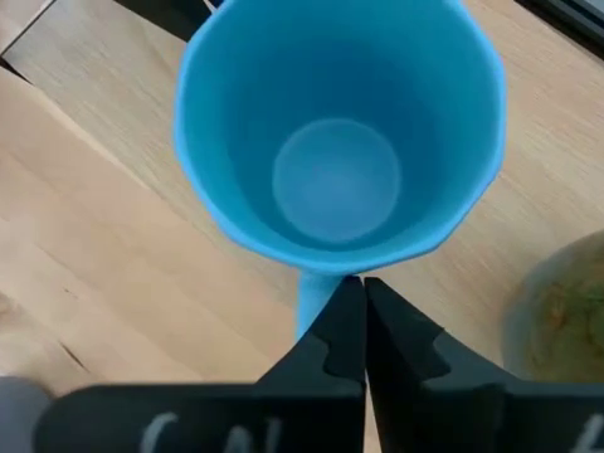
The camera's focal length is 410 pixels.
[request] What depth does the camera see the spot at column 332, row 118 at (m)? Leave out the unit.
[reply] 0.181
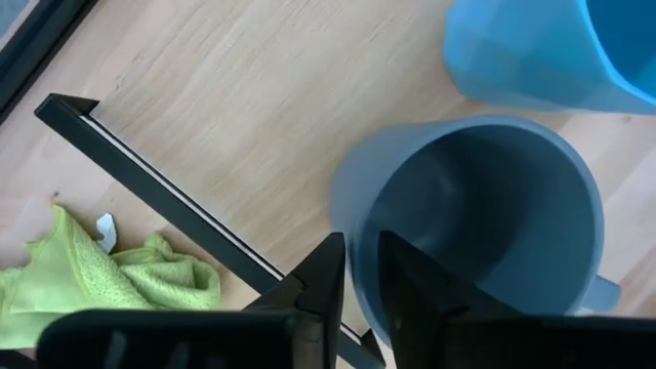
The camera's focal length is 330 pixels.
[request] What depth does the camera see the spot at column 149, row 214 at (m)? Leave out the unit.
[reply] 0.313
